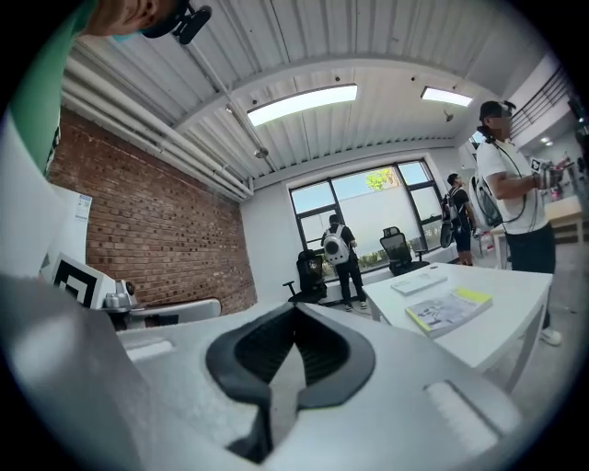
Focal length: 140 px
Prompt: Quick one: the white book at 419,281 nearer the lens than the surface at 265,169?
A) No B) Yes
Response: B

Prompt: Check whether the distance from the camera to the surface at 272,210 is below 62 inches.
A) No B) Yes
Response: A

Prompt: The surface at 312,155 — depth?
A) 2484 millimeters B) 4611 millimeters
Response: A

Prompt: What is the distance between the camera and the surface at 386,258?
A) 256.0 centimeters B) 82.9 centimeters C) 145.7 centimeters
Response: A

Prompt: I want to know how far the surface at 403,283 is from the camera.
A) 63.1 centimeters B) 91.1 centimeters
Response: A

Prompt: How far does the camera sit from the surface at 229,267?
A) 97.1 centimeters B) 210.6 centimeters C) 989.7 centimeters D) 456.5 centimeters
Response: B

